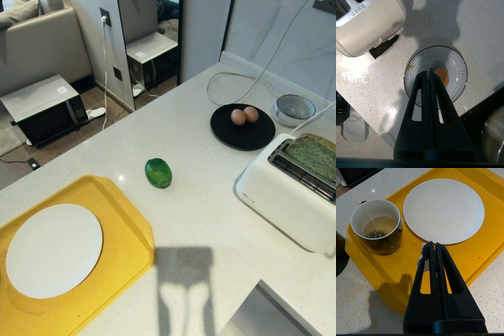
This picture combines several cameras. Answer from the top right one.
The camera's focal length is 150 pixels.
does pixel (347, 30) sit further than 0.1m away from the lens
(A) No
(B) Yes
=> (B) Yes
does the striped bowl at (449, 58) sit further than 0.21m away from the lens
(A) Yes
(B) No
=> (A) Yes
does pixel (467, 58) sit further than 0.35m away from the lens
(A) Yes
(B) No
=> (A) Yes
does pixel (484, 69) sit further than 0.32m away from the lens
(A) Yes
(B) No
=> (A) Yes
